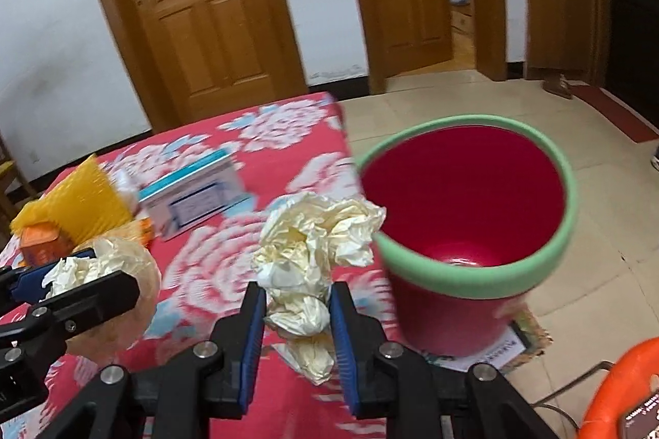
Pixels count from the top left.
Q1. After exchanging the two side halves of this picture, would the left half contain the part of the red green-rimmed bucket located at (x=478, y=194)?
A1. yes

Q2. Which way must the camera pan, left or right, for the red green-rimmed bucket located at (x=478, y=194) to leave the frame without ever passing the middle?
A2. left

